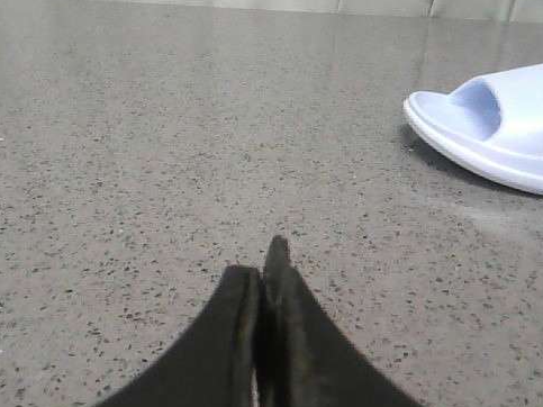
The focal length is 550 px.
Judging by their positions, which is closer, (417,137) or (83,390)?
(83,390)

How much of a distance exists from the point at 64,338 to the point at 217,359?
0.140m

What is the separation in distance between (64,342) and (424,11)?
63.9cm

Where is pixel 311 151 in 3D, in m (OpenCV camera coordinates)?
(0.025, -0.033, 0.345)

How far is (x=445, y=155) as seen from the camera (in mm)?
319

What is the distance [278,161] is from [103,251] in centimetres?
12.5

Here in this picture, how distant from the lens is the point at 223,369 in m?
0.077

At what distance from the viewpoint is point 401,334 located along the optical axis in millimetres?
210

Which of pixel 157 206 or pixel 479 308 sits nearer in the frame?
pixel 479 308

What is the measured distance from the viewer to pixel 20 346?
0.643 ft

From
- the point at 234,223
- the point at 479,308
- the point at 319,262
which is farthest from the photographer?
the point at 234,223

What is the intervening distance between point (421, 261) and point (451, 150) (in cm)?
9.2

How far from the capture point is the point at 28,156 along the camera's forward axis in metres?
0.319

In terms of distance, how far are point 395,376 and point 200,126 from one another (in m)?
0.227

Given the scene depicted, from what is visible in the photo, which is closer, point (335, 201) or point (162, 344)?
point (162, 344)

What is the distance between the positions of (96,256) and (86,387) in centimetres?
7.1

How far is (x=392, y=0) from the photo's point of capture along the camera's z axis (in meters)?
0.691

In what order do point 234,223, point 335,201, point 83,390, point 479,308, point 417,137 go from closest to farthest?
point 83,390 < point 479,308 < point 234,223 < point 335,201 < point 417,137

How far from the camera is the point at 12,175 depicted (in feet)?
0.981

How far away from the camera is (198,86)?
0.440 meters

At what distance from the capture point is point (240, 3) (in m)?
0.697

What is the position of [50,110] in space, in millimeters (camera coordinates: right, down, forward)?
(-153, -64, 380)

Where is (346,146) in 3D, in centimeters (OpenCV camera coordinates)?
(4.8, -3.6, 35.2)
